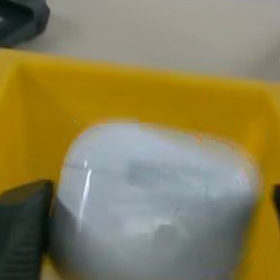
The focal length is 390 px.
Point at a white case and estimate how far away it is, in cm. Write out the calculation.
Position in the image: (155, 213)
Opposite edges: (57, 194), (245, 239)
Apparent span = √((245 - 57)² + (239 - 194)²) = 193 px
True span ≈ 4.7 cm
Depth = focal length × true span / apparent span = 390 × 4.7 / 193 = 9.5 cm
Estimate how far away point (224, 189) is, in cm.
9.1
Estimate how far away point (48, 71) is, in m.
0.160
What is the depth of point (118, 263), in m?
0.087
